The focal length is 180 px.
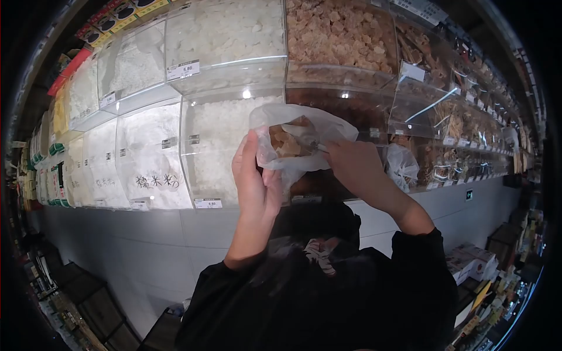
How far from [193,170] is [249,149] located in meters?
0.458

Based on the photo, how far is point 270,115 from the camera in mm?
246

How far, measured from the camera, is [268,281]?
241 mm

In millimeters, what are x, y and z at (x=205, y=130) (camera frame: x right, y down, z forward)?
(-265, -177, 602)

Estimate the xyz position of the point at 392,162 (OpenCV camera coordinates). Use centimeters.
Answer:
(40.5, -6.4, 55.5)

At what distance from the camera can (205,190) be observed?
0.622 metres

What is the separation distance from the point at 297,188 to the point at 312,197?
0.062 meters

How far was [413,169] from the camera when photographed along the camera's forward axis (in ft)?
2.059

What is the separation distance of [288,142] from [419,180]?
2.492 ft

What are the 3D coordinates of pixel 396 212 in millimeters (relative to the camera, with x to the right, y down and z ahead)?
(216, 60, 278)

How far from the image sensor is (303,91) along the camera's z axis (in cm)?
54.7

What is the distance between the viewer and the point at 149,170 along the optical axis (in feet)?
1.923

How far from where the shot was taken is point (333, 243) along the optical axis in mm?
362

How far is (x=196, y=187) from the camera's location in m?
0.614

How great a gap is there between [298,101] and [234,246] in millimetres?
469

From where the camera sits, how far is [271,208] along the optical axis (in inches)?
10.39
